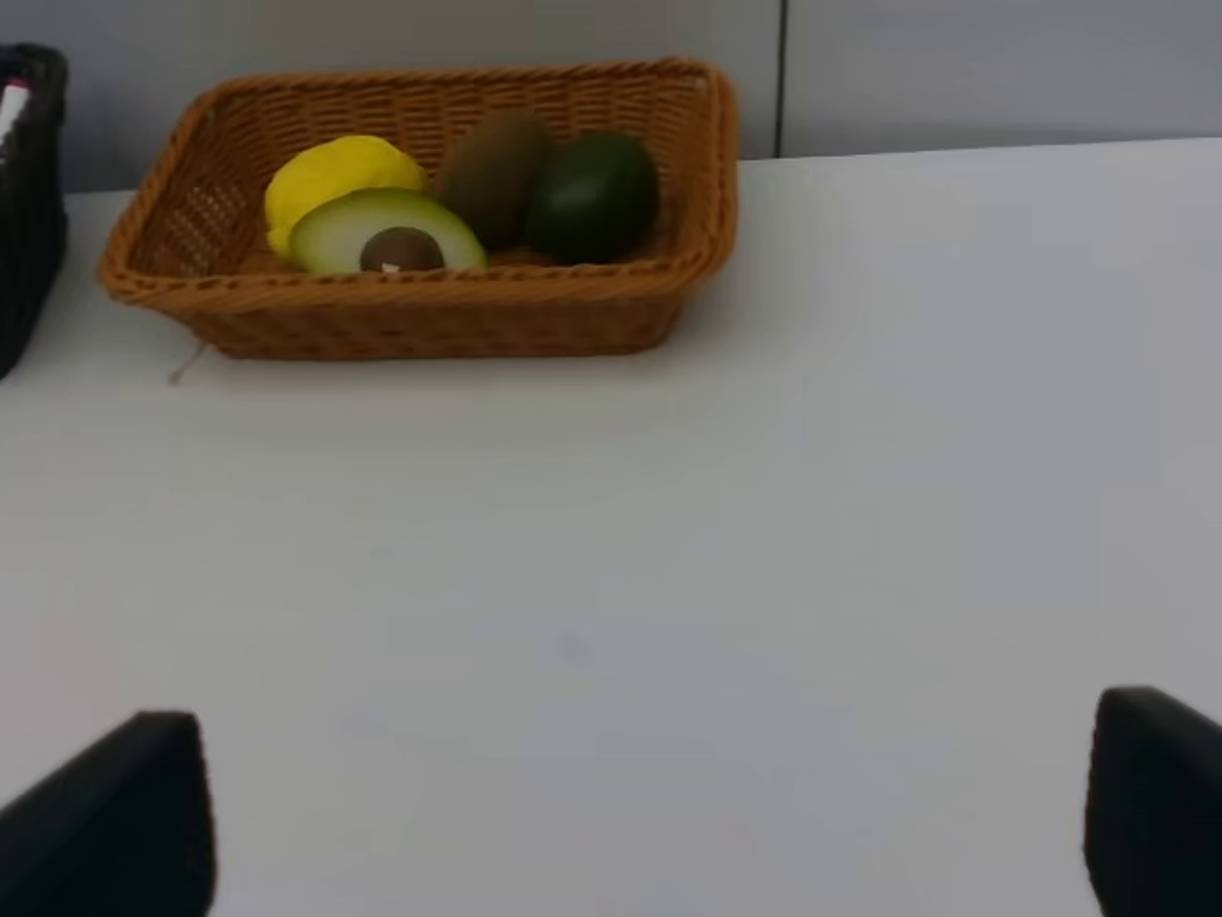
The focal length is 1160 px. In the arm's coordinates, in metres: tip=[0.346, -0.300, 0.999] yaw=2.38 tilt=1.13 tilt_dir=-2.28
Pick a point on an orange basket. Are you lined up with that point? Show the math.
Orange basket: pixel (421, 316)
Spot straight below the gripper: below the image
Offset right in the image ≈ -0.101 m
Offset up in the image ≈ 0.345 m
Image right, in the arm's axes = (cos(yaw), sin(yaw)) = (cos(2.38), sin(2.38)) = (-0.724, 0.690)
Image up, in the arm's axes = (-sin(yaw), cos(yaw)) = (-0.690, -0.724)
Move = offset right × image right + offset up × image up = -0.101 × (-0.724, 0.690) + 0.345 × (-0.690, -0.724) = (-0.165, -0.319) m
New position = tip + move = (0.346, -0.300) + (-0.165, -0.319) = (0.181, -0.619) m
Distance to move = √((-0.165)² + (-0.319)²) = 0.359 m
Lined up (within 0.02 m)? 0.359 ≥ 0.02, so no
